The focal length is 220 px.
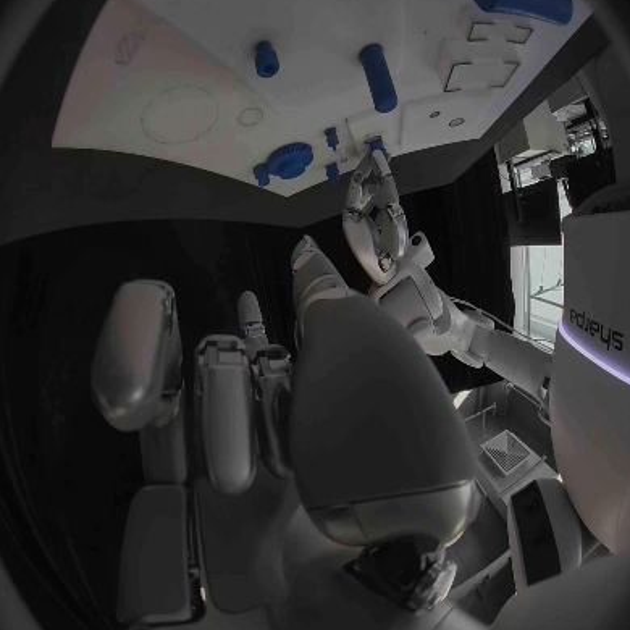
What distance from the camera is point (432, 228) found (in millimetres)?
1247

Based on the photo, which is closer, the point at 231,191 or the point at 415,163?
the point at 231,191

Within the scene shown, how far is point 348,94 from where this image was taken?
166 millimetres

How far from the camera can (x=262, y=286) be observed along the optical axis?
0.820 metres

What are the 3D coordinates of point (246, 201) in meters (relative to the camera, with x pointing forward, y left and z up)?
(0.371, 0.125, 0.170)

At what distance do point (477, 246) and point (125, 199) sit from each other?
5.467 feet

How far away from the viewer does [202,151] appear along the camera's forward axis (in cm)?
17.9

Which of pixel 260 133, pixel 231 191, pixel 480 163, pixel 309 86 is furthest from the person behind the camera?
pixel 480 163

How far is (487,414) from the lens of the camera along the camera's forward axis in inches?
91.18

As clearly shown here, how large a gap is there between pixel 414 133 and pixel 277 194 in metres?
0.257

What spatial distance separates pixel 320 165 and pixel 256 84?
0.222 m

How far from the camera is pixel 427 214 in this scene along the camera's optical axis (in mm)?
1232

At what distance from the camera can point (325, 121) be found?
8.01 inches

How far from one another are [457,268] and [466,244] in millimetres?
141

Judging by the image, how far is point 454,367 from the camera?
4.288 feet

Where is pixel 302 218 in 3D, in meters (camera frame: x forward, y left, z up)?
(0.677, 0.037, 0.248)

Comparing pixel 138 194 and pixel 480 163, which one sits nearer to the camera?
pixel 138 194

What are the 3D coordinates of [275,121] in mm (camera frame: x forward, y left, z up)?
(180, 37, 152)

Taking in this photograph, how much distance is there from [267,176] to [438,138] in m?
0.266

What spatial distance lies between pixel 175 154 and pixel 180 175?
0.043 meters

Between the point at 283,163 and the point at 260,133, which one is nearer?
the point at 260,133

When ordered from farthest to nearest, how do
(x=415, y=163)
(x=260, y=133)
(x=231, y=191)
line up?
(x=415, y=163) → (x=231, y=191) → (x=260, y=133)

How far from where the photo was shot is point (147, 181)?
0.179 m
